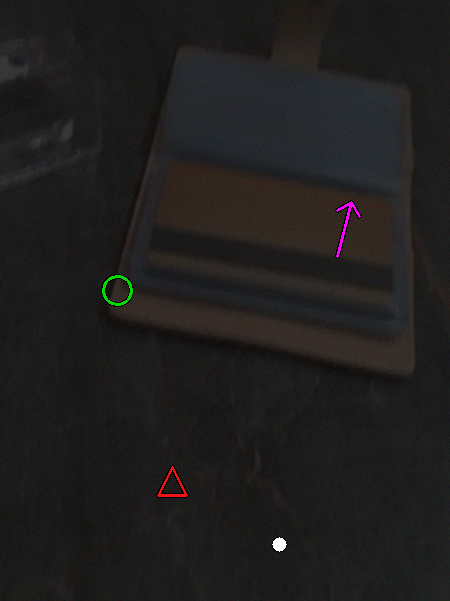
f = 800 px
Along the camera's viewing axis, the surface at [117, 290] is 274 millimetres out.
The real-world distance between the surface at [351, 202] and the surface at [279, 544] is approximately 140 millimetres.
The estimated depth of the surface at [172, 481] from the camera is 234 millimetres.
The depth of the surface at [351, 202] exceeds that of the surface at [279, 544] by 85 millimetres.
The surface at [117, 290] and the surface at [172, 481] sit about 73 millimetres from each other.
